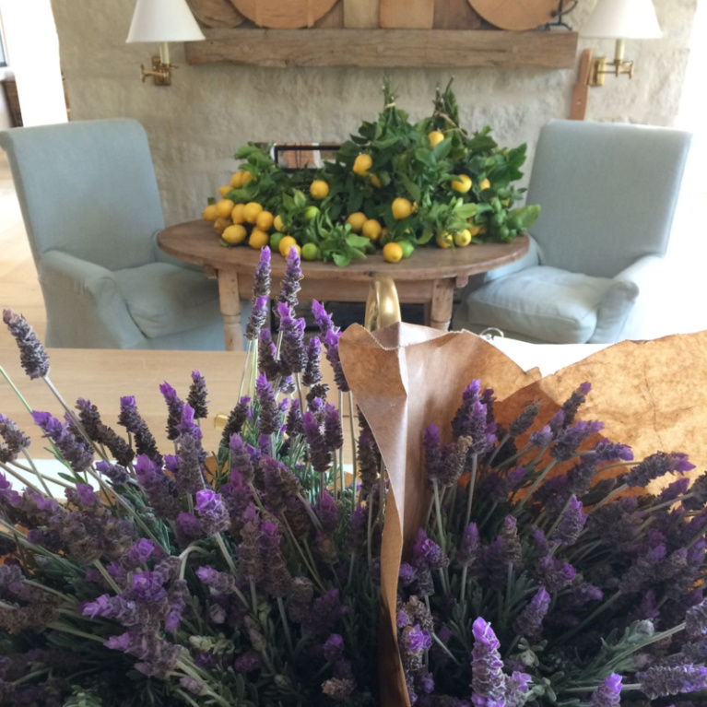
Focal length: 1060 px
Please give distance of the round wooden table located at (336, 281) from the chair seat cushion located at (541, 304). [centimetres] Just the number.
74.3
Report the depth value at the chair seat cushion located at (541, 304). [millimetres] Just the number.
3660
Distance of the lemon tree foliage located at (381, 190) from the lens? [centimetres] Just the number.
346.3
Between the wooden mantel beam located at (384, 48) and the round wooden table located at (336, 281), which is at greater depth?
wooden mantel beam
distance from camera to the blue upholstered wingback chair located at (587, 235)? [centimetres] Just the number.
403.4
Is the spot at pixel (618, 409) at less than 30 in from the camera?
no
